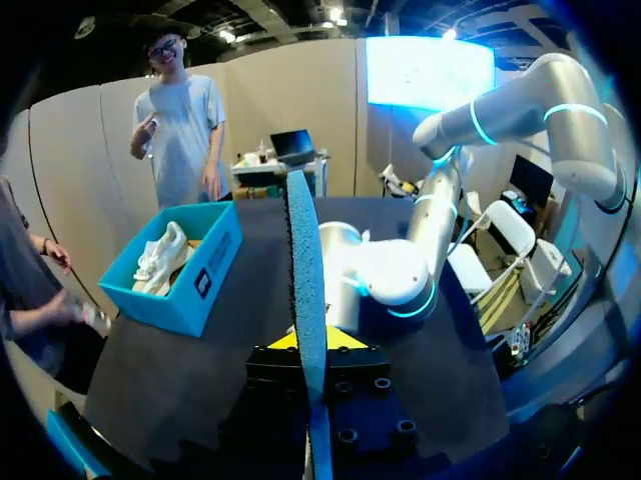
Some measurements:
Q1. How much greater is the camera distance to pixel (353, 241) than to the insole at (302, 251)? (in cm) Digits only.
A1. 27.1

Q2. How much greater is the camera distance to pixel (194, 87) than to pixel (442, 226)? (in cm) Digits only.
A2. 26.5

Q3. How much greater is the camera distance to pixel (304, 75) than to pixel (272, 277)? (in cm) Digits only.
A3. 108.0

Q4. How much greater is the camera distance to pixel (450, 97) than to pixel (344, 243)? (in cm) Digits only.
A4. 68.4

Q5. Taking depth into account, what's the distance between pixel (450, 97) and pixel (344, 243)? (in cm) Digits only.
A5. 156.0

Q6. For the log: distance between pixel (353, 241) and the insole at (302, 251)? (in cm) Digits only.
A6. 27.9

